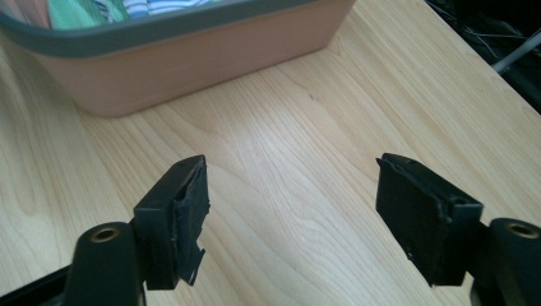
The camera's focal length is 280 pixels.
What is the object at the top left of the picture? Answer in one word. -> Bin
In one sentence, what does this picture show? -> It shows an open black gripper above a light wooden tabletop, with a pinkish container of colourful cloth-like items nearby.
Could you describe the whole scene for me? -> Two black gripper fingers reach in from the lower left and lower right over a pale wood-grain surface. Near the top left sits a pinkish-tan container with a grey rim, holding colourful fabric-like items. The top right corner is dark, with what look like some thin cables beyond the edge of the surface.
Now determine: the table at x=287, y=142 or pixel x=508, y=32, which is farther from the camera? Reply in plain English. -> I'd go with pixel x=508, y=32.
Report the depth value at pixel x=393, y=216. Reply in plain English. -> That's 8.9 centimetres.
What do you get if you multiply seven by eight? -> Fifty-six
